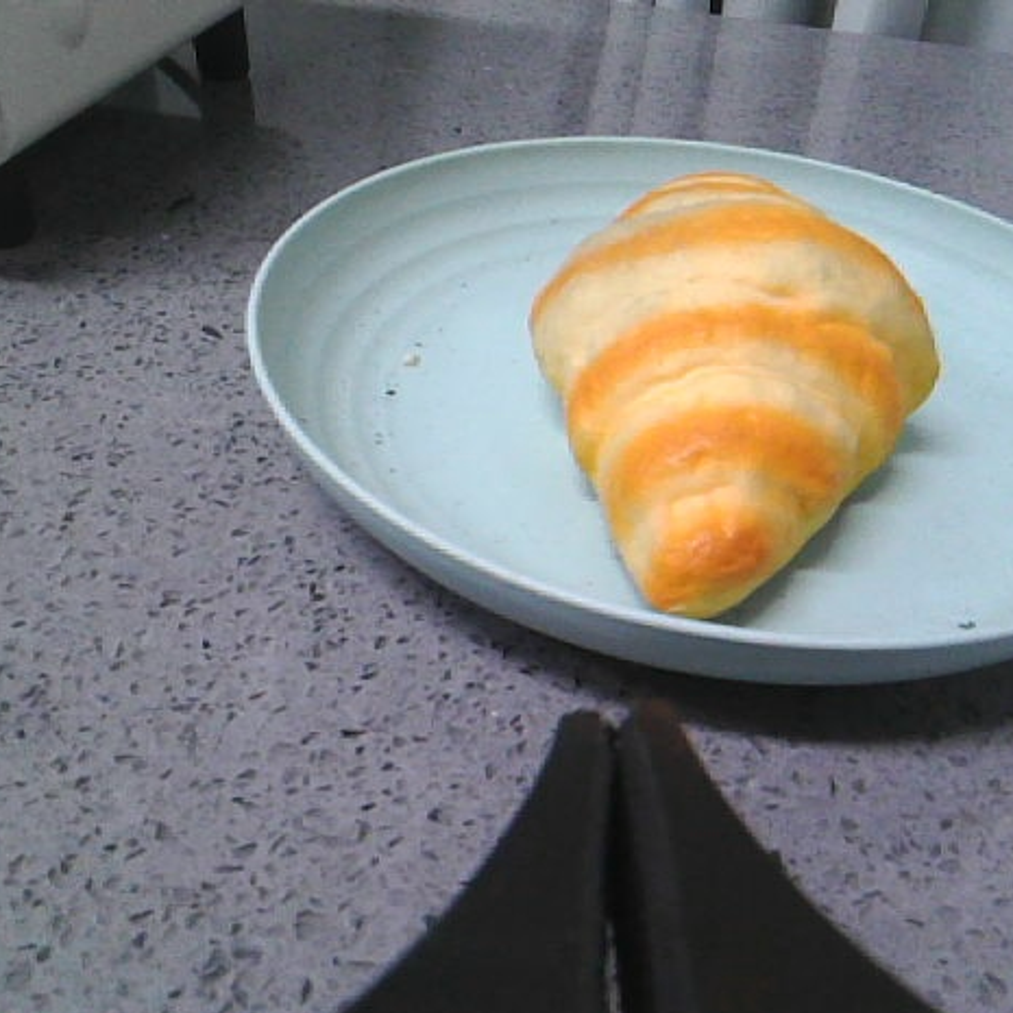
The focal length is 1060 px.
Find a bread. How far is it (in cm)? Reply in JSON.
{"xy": [737, 371], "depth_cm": 19.0}
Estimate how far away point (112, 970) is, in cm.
13.5
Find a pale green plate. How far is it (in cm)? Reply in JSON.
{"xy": [423, 417], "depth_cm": 23.1}
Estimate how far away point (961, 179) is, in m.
0.391
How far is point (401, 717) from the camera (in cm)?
17.0
